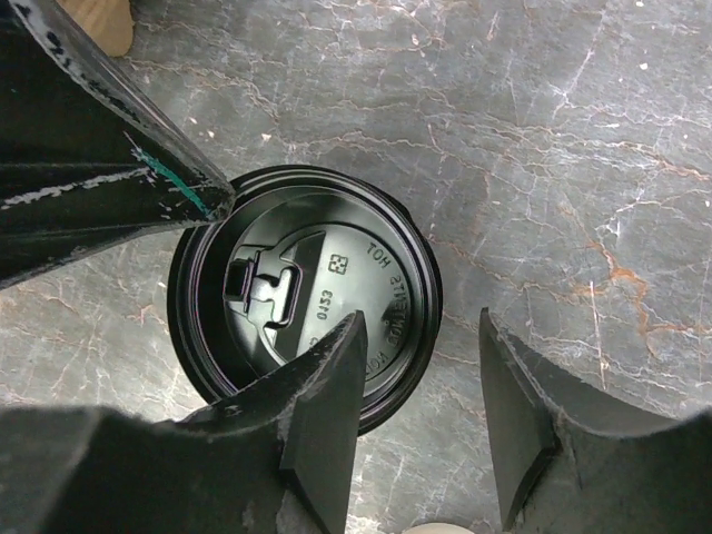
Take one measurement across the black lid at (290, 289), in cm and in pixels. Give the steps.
True size: about 9.3 cm
Opposite edges: (171, 265), (440, 320)
Size in the image = sqrt((440 - 171)^2 + (320 - 265)^2) = 275 px
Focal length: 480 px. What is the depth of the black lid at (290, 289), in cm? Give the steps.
Depth = focal length * true size / size in the image = 480 * 9.3 / 275 = 16.2 cm
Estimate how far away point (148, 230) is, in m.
0.138
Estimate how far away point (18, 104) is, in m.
0.092
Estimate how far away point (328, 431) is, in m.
0.088
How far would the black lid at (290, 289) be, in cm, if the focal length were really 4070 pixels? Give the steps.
Depth = focal length * true size / size in the image = 4070 * 9.3 / 275 = 137.6 cm
